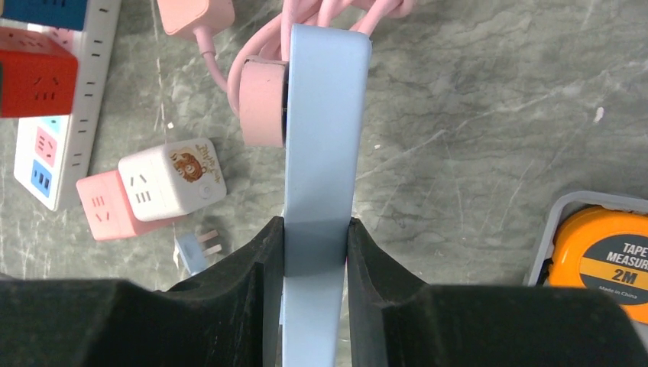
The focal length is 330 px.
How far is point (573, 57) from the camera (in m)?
0.183
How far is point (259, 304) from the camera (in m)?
0.080
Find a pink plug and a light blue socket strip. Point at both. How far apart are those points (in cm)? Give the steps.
Pink plug: pixel (115, 225), depth ~ 28.4 cm
Light blue socket strip: pixel (329, 51), depth ~ 11.1 cm
Difference in the image plane ~ 20.2 cm
Depth difference = 28.4 - 11.1 = 17.3 cm
Total distance = sqrt(difference in the image plane**2 + depth difference**2) = sqrt(20.2**2 + 17.3**2) = 26.6 cm
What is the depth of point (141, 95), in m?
0.321
